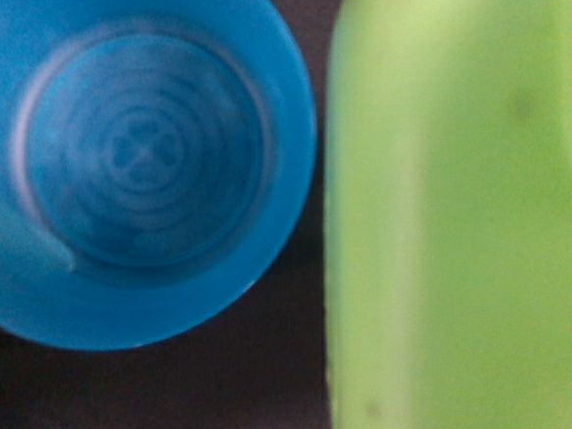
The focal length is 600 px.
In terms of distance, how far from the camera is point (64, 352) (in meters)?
0.217

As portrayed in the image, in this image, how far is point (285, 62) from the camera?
180 mm

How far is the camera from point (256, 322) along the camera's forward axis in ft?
0.703

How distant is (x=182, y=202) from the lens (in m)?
0.214

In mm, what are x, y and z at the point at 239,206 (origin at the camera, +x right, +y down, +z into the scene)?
(-17, -3, 214)

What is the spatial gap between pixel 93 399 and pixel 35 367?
0.077 ft

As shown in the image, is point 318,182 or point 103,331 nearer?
point 103,331

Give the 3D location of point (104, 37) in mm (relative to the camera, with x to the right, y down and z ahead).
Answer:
(-64, -62, 213)

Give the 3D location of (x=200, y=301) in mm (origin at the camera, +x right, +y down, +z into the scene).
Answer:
(-26, 27, 184)

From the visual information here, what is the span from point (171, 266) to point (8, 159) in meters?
0.067

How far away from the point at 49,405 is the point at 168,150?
0.100 meters

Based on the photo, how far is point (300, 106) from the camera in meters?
0.174

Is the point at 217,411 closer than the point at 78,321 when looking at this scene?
No

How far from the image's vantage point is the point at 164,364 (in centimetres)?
21.6

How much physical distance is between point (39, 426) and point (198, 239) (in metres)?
0.087

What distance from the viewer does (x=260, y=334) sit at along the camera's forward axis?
0.703ft

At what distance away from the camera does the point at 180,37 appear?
21.3cm

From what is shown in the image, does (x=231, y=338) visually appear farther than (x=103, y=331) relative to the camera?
Yes

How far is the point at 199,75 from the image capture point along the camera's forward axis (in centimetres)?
21.4

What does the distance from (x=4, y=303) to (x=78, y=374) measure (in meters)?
0.050

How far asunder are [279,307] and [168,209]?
5.3 cm
